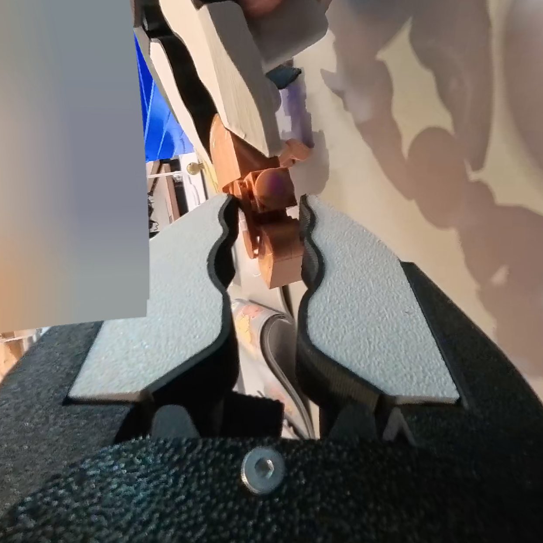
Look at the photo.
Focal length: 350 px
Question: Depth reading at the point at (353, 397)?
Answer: 6.8 cm

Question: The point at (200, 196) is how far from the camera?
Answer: 63.3 cm

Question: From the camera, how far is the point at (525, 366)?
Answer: 16.3 cm

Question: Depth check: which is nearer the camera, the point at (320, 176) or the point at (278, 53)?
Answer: the point at (278, 53)

